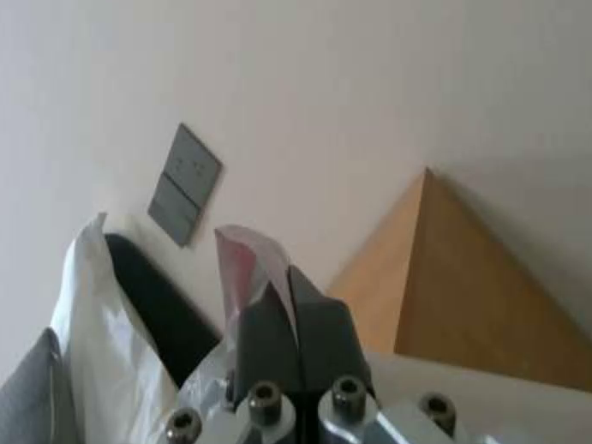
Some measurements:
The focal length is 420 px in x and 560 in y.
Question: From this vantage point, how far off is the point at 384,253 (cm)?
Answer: 52.3 centimeters from the camera.

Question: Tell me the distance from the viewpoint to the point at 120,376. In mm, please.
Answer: Its depth is about 728 millimeters.

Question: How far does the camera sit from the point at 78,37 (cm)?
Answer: Somewhere near 70.3 centimeters.

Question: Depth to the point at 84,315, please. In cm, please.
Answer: The camera is 74.7 centimeters from the point at 84,315.

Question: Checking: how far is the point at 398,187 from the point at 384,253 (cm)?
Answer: 11.4 centimeters

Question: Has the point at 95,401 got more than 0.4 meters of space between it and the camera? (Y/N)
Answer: Y

